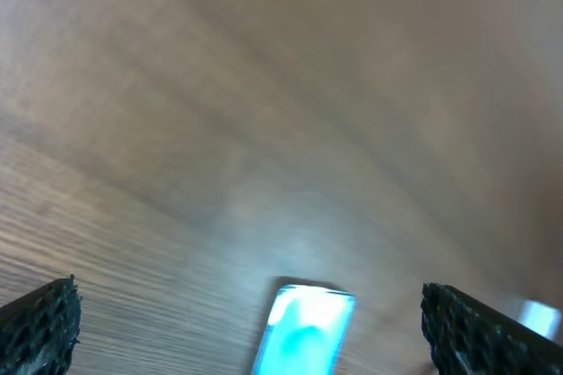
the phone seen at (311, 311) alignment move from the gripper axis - 4 cm to the right and 12 cm down
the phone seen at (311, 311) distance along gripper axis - 11 cm
